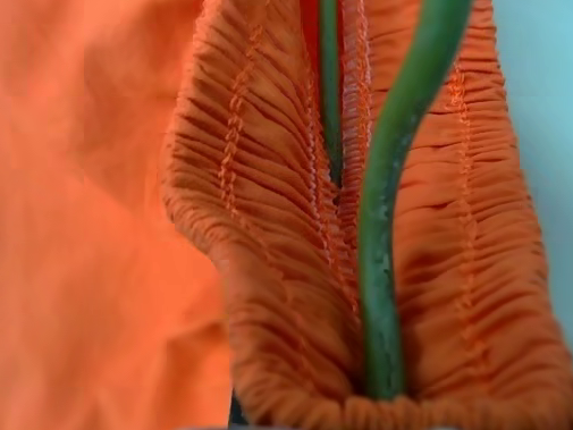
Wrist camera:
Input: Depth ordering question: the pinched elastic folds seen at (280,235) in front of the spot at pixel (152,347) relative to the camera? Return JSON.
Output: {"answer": true}
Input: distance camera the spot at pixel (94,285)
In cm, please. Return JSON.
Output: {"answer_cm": 17.7}
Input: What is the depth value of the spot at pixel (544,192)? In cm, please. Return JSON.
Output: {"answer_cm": 17.9}
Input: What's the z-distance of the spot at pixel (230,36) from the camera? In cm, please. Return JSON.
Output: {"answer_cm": 12.5}
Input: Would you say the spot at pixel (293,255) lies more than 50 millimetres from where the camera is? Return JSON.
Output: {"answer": true}
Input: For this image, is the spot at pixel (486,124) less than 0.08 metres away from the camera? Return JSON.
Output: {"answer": false}
